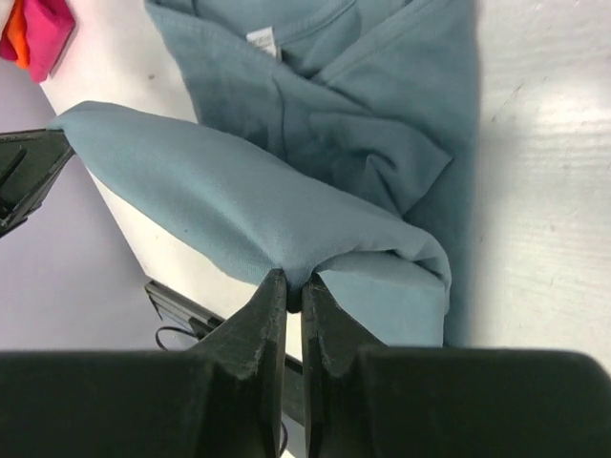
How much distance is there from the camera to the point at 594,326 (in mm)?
203

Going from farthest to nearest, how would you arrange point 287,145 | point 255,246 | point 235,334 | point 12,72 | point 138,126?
1. point 12,72
2. point 287,145
3. point 138,126
4. point 255,246
5. point 235,334

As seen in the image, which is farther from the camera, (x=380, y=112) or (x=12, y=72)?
(x=12, y=72)

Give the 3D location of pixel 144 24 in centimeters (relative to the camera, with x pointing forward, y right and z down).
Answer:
(33.0, -13.0, -16.5)

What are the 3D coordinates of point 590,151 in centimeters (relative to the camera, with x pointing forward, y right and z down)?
(16.5, 11.4, -3.1)

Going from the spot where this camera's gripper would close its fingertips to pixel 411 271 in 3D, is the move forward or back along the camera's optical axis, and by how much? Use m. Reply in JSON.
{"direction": "forward", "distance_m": 0.046}

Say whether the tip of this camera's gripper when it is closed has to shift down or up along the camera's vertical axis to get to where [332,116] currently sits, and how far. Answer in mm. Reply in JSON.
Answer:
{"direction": "up", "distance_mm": 81}

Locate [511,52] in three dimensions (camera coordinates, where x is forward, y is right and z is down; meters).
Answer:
(0.166, 0.083, -0.071)

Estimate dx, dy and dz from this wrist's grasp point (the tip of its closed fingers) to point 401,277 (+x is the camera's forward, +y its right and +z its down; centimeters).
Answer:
(4.4, 4.9, 0.4)

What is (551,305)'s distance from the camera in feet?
0.701

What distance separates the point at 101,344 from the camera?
2.679 ft

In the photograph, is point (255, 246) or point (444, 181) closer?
point (255, 246)

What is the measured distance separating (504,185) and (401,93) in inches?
2.65

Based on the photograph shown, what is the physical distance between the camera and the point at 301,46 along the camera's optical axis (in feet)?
0.776

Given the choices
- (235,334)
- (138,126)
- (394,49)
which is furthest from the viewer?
(138,126)

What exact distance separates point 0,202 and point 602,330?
1.267 ft

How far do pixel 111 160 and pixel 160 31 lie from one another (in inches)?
5.15

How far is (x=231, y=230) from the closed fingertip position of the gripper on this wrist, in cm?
3.5

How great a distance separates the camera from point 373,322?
244 millimetres

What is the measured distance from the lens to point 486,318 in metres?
0.249

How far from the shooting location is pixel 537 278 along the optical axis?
211 mm

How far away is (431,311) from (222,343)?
0.492ft

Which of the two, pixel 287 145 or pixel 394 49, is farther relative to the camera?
pixel 287 145

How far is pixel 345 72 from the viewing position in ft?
0.737

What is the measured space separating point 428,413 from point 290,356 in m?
0.468

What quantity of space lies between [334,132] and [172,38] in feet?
0.535

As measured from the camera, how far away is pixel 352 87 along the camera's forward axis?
0.224m
